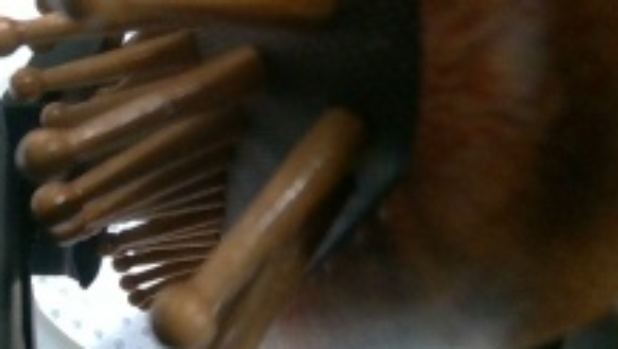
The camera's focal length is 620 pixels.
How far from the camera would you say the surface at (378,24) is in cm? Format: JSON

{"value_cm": 6.1}

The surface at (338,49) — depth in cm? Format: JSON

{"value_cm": 6.6}

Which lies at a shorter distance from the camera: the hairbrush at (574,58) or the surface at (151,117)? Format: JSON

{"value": "hairbrush at (574,58)"}

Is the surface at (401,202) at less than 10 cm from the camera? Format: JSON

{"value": true}

